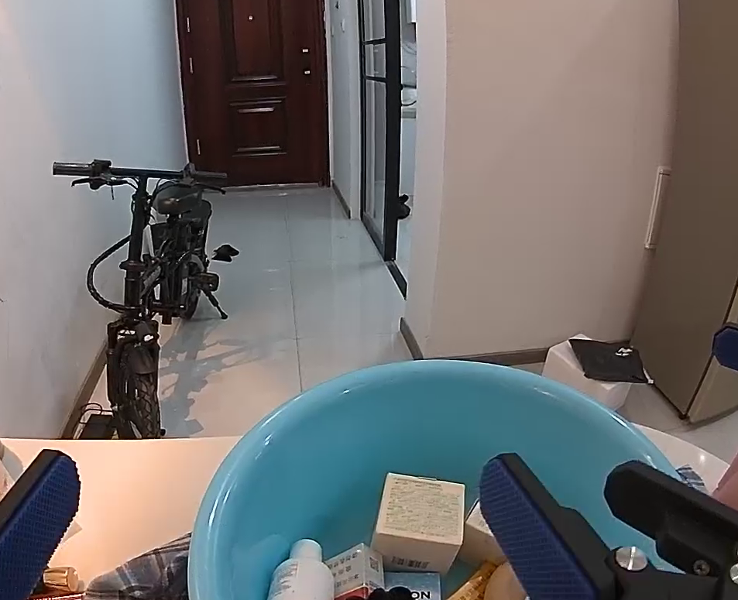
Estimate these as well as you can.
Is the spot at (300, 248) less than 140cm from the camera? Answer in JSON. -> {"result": false}
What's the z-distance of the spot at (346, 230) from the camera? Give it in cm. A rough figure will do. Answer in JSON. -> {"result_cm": 307}
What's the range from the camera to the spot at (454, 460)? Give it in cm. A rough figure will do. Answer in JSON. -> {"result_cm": 35}
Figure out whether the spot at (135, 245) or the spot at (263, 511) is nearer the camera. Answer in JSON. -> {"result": "spot at (263, 511)"}
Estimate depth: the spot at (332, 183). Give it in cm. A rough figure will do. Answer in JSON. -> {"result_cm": 396}
